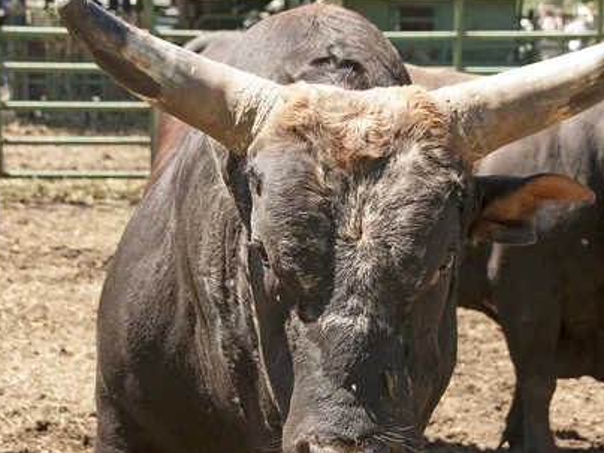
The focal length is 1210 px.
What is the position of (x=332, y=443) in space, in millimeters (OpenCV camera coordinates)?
(61, 429, 2382)

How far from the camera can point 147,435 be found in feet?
11.3

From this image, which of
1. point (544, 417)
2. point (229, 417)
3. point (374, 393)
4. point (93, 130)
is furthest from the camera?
point (93, 130)

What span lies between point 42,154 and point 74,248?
415cm

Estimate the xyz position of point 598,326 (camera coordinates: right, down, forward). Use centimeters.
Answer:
(148, 50, 597)

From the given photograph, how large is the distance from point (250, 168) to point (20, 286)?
5876mm

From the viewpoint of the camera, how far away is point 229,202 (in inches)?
122

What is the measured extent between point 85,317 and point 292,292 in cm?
532

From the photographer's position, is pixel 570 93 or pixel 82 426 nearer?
pixel 570 93

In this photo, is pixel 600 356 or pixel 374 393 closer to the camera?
pixel 374 393

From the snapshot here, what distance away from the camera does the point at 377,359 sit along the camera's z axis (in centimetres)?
247

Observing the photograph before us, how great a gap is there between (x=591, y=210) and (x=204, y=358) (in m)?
3.06

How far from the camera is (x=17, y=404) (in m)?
6.15

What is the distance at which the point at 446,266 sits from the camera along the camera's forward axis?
273cm

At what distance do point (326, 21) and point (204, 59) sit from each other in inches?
25.0

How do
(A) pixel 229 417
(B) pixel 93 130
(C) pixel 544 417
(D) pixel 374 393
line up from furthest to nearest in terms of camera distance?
(B) pixel 93 130
(C) pixel 544 417
(A) pixel 229 417
(D) pixel 374 393

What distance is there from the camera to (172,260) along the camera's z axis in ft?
11.3

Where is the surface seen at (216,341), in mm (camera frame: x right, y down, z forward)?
(-224, 301, 3154)

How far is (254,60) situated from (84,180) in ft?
29.4

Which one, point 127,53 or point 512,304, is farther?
point 512,304

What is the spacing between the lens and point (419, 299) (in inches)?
103

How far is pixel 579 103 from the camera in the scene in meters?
2.83

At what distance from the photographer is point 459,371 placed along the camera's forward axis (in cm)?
706
